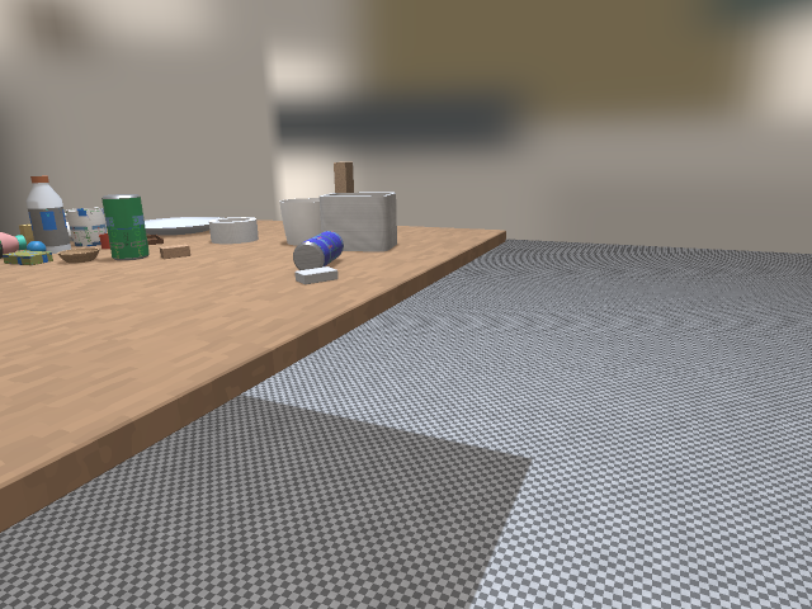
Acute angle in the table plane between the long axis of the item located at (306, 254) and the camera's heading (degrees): 8
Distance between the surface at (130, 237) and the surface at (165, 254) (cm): 7
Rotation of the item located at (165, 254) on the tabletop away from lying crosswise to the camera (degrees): 37
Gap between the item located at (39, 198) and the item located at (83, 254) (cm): 11
